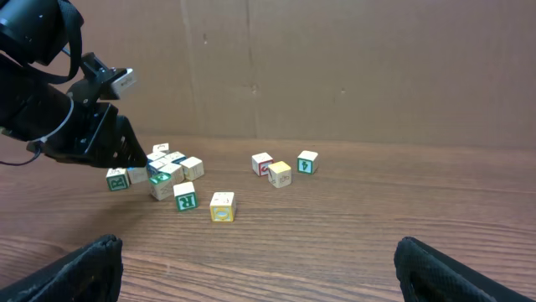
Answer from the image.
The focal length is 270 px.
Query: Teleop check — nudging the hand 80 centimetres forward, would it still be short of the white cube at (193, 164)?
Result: no
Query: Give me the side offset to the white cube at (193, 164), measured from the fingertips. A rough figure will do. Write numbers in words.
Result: left: thirteen centimetres
